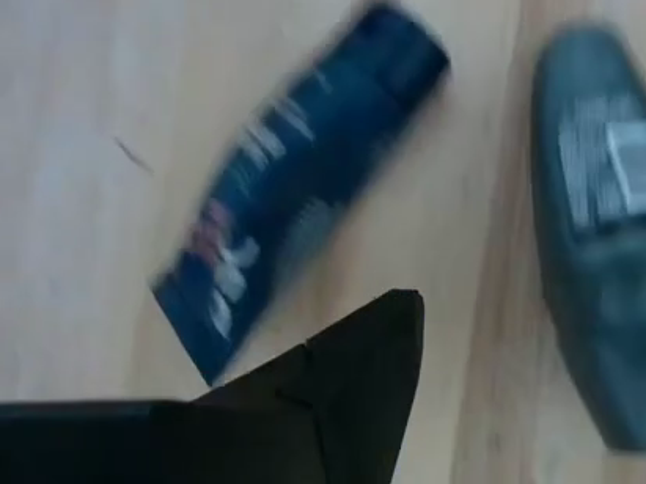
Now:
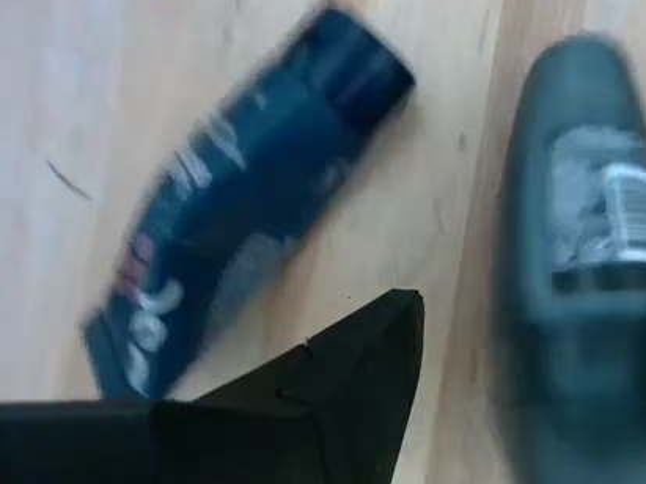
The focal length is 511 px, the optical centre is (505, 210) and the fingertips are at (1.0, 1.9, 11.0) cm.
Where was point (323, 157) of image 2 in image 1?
[373, 132]
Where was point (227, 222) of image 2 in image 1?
[291, 189]
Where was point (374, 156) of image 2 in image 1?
[413, 130]
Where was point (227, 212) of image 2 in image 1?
[294, 180]
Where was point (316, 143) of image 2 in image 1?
[369, 119]
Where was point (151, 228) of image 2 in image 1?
[225, 195]
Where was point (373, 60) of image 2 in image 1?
[416, 47]
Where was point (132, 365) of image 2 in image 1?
[216, 311]
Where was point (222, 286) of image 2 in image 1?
[287, 245]
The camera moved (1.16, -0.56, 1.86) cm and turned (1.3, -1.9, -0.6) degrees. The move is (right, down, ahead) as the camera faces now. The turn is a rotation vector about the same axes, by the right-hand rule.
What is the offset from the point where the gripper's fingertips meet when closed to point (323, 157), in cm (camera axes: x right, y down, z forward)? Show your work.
Match in image 1: (373, 132)
Lens distortion: small
Corrected for the turn = (373, 132) rotated by (-1.3, 1.9, 0.6) degrees = (392, 143)
Parallax in x = 392 − 323 = 69 px
Pixels from centre = 392 − 505 = -113 px
Depth = (focal length × move right − pixels from centre × move ahead) / parallax = (511 × 1.16 − (-113) × 1.86) / 69 = (592.76 − (-210.18)) / 69 = 802.94 / 69 = 11.6 cm
Right of the camera = (x − centre x) × depth / focal length = (323 − 505) × 11.6 / 511 = -4.1 cm
Down from the camera = (y − centre y) × depth / focal length = (157 − 210) × 11.6 / 511 = -1.2 cm
Offset = (right, down, depth) − fingertips = (-4.1, -1.2, 11.6) − (1.0, 1.9, 11.0) = (-5.1, -3.1, 0.6) cm
Between the fingers? no
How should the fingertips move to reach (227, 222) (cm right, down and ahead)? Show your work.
Match in image 1: (291, 189)
Lens distortion: small
Corrected for the turn = (291, 189) rotated by (-1.3, 1.9, 0.6) degrees = (311, 199)
Parallax in x = 311 − 227 = 84 px
Pixels from centre = 311 − 505 = -194 px
Depth = (focal length × move right − pixels from centre × move ahead) / parallax = (511 × 1.16 − (-194) × 1.86) / 84 = (592.76 − (-360.84)) / 84 = 953.6 / 84 = 11.4 cm
Right of the camera = (x − centre x) × depth / focal length = (227 − 505) × 11.4 / 511 = -6.2 cm
Down from the camera = (y − centre y) × depth / focal length = (222 − 210) × 11.4 / 511 = 0.3 cm
Offset = (right, down, depth) − fingertips = (-6.2, 0.3, 11.4) − (1.0, 1.9, 11.0) = (-7.2, -1.6, 0.4) cm
Between the fingers? no
